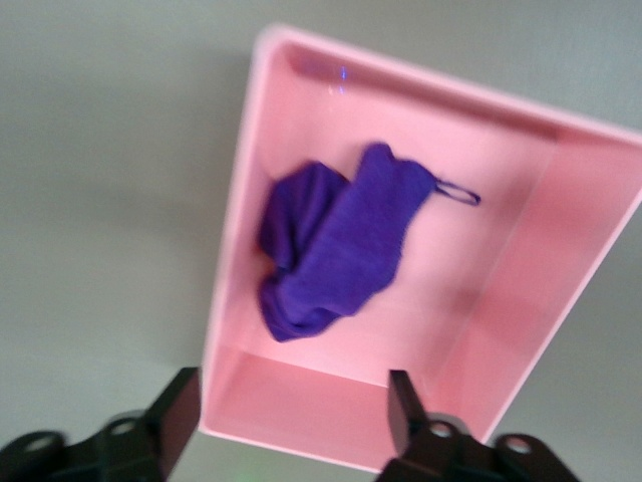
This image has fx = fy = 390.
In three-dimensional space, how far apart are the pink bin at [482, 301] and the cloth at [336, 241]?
0.169 metres
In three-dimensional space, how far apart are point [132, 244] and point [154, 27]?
0.194 metres
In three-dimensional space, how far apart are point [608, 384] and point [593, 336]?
0.069 metres
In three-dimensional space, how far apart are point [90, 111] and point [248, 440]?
0.311 metres
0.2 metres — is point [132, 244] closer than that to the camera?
No
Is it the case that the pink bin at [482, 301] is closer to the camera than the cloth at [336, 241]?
No
